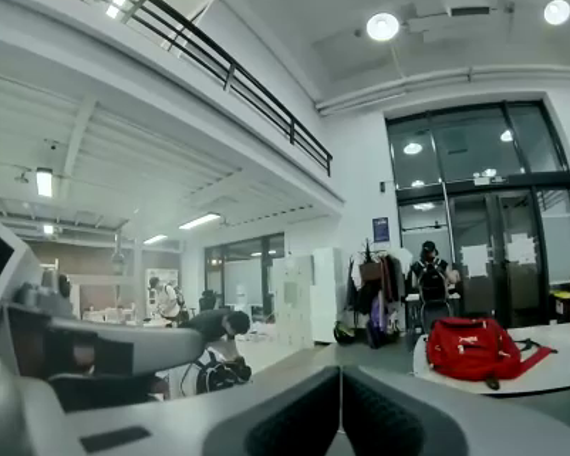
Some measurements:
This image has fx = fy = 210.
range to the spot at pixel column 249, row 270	5.5 m.
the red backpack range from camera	0.5 m.
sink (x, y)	Can't see any sink.
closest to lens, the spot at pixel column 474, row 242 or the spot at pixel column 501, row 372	The spot at pixel column 501, row 372.
